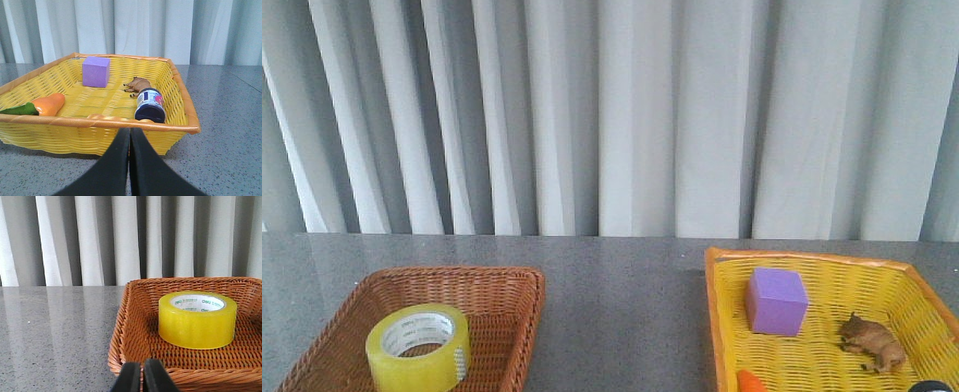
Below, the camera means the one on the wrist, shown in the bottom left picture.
The tape at (197, 320) sits 397 millimeters from the camera.
The breadth of the tape at (197, 320) is about 109 millimeters.
The basket at (215, 381) lies at a distance from the tape at (197, 320) of about 149 millimeters.
The basket at (215, 381) appears at a camera distance of 255 millimeters.
